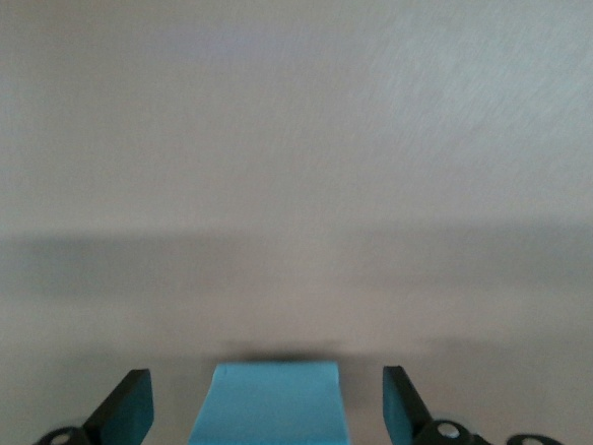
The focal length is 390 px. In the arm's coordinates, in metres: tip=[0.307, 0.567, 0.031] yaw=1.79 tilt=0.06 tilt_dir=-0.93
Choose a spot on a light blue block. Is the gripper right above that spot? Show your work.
Light blue block: at (269, 416)
Where the gripper would land: (276, 337)
Gap right in the image ≈ 0.001 m
Gap up in the image ≈ -0.013 m
Image right, in the arm's axes = (cos(yaw), sin(yaw)) = (cos(1.79), sin(1.79)) = (-0.217, 0.976)
Image up, in the arm's axes = (-sin(yaw), cos(yaw)) = (-0.976, -0.217)
Move = gap right · image right + gap up · image up = 0.001 · (-0.217, 0.976) + (-0.013) · (-0.976, -0.217) = (0.012, 0.004) m
Target = tip + move = (0.307, 0.567) + (0.012, 0.004) = (0.319, 0.571) m
Length of the move = √(0.012² + 0.004²) = 0.013 m
Lined up (within 0.02 m)? 0.013 < 0.02, so yes
